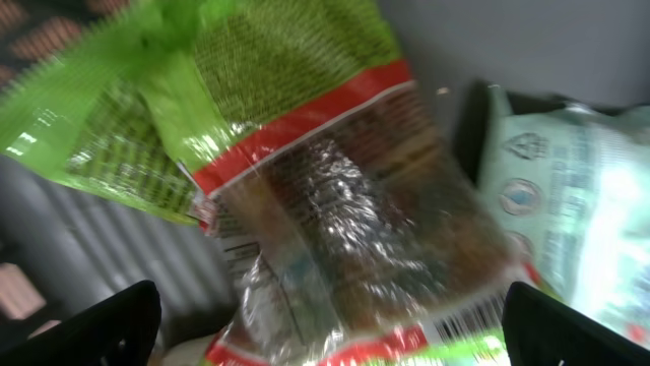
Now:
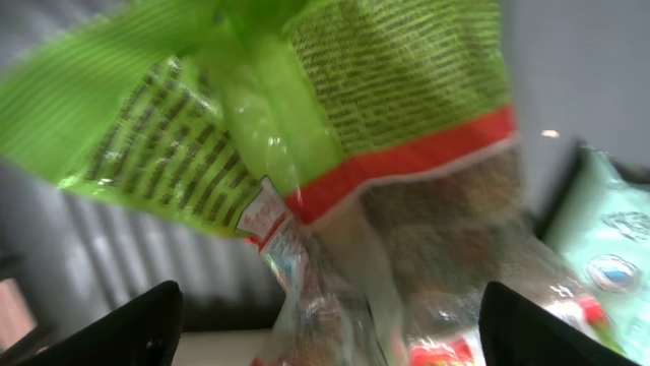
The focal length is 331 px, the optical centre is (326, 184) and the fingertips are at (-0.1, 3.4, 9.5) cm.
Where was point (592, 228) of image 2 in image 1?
[497, 157]
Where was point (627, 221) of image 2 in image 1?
[522, 143]
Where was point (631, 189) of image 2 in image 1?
[522, 113]
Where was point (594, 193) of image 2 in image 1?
[495, 126]
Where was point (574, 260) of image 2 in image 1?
[490, 193]
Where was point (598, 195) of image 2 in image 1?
[497, 126]
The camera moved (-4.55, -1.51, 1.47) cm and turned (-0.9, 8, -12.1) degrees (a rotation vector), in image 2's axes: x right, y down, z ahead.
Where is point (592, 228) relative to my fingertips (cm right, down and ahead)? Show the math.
In image 1: (497, 157)
Lens distortion: small
Corrected for the turn = (497, 157) rotated by (0.9, -8, 12.1) degrees = (445, 183)
Shift in x = 445 - 592 = -147 px
Pixels from centre = 445 - 326 = 119 px
Depth = (focal length * move right - pixels from centre * move ahead) / shift = (331 * (-4.55) - 119 * 1.47) / (-147) = (-1506.05 - 174.93) / (-147) = -1680.98 / (-147) = 11.4 cm
Right of the camera = (x - centre x) * depth / focal length = (592 - 326) * 11.4 / 331 = 9.2 cm
Down from the camera = (y - centre y) * depth / focal length = (228 - 184) * 11.4 / 331 = 1.5 cm
From the fingertips = (right, down, depth) - fingertips = (9.2, 1.5, 11.4) - (-0.1, 3.4, 9.5) = (9.3, -1.9, 1.9) cm
Would the fingertips close on that exact spot? no
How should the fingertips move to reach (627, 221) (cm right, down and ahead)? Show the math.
In image 1: (522, 143)
Lens distortion: small
Corrected for the turn = (522, 143) rotated by (0.9, -8, 12.1) degrees = (469, 175)
Shift in x = 469 - 627 = -158 px
Pixels from centre = 469 - 326 = 143 px
Depth = (focal length * move right - pixels from centre * move ahead) / shift = (331 * (-4.55) - 143 * 1.47) / (-158) = (-1506.05 - 210.21) / (-158) = -1716.26 / (-158) = 10.9 cm
Right of the camera = (x - centre x) * depth / focal length = (627 - 326) * 10.9 / 331 = 9.9 cm
Down from the camera = (y - centre y) * depth / focal length = (221 - 184) * 10.9 / 331 = 1.2 cm
From the fingertips = (right, down, depth) - fingertips = (9.9, 1.2, 10.9) - (-0.1, 3.4, 9.5) = (10.0, -2.2, 1.4) cm
Would the fingertips close on that exact spot? no
